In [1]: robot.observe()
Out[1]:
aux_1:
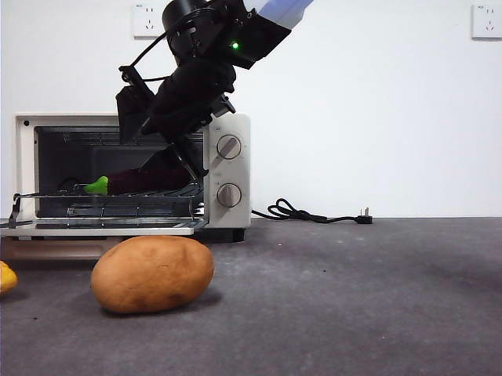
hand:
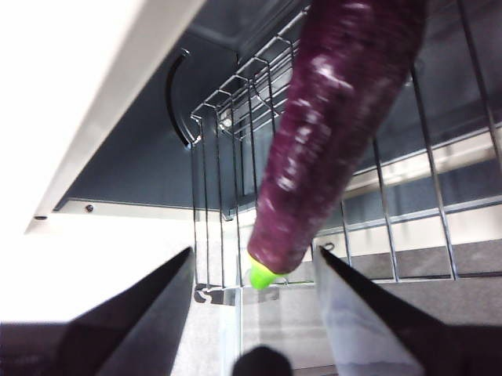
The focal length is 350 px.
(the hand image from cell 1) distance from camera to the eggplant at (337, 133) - 13.6 cm
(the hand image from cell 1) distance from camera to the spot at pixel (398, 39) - 11.7 cm
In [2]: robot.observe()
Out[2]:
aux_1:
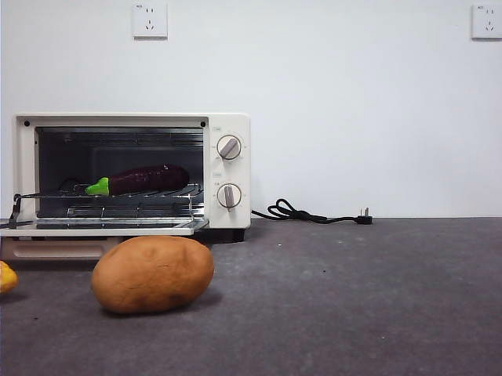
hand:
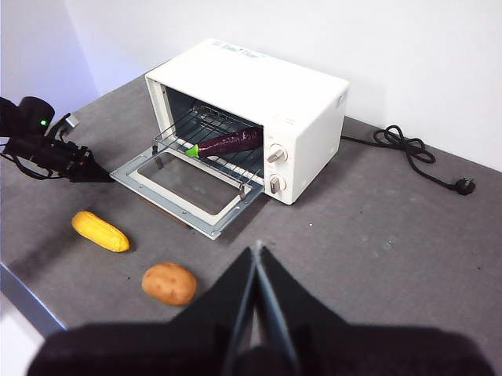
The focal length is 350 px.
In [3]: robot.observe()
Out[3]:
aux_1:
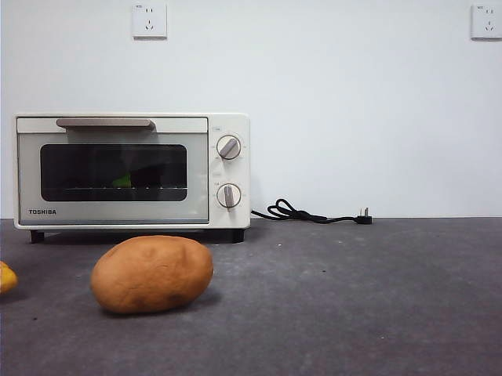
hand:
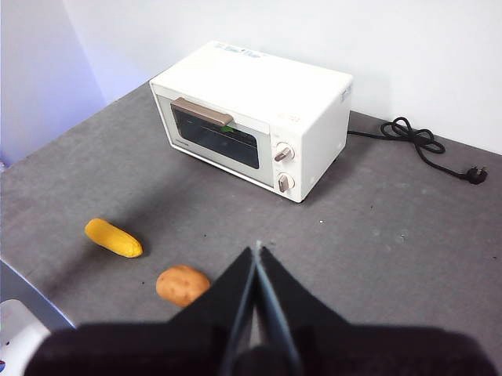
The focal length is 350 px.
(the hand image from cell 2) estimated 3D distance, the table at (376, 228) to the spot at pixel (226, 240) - 29.4 cm
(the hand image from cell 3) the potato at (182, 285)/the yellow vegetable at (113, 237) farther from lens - the yellow vegetable
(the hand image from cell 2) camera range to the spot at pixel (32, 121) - 60.2 cm
